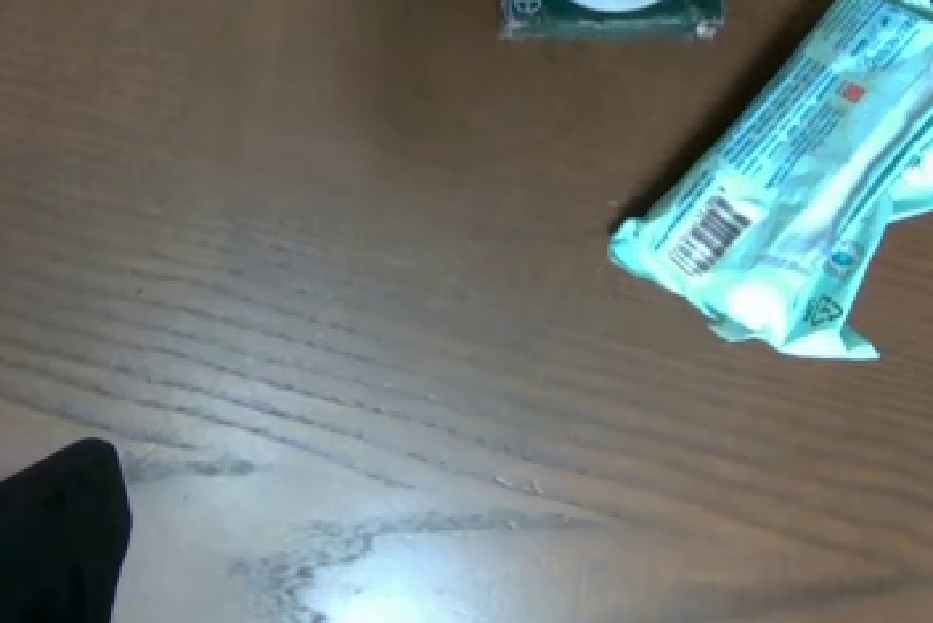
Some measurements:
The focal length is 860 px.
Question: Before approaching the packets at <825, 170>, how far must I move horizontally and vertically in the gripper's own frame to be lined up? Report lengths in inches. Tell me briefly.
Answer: Move 3.2 in to the right and 1.2 in down.

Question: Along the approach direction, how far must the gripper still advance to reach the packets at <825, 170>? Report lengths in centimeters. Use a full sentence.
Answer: Along the gripper's pointing direction, the packets at <825, 170> lies ahead of the fingertips by 14.8 cm.

